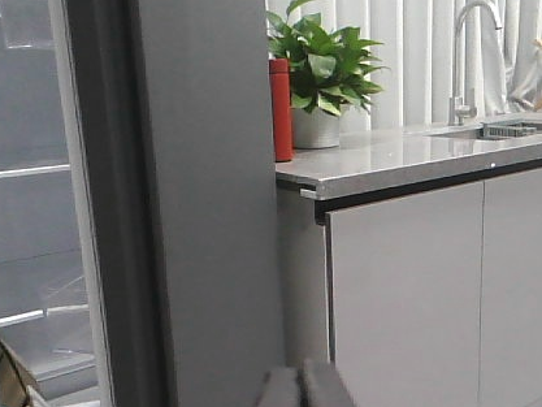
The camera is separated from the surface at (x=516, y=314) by 1.7 meters.
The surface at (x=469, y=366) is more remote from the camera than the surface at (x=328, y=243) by 0.3 meters.
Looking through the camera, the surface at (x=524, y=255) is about 1.7 meters away.
